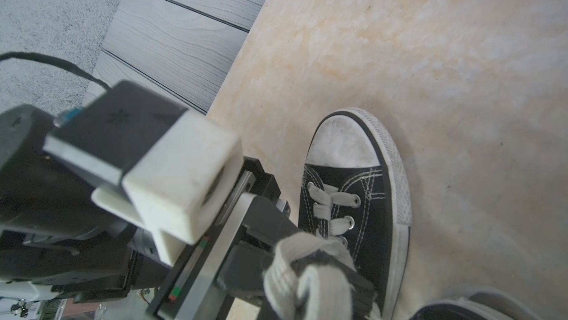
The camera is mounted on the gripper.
Moving forward 2.4 cm along where it's aimed, does the hand stay short of the shoes @ (373, 203)? Yes.
how far left or right do the fingers have to go to be in line with the shoes @ (373, 203)
I need it in centimeters. Reply in plain English. It's 5.1 cm to the right.
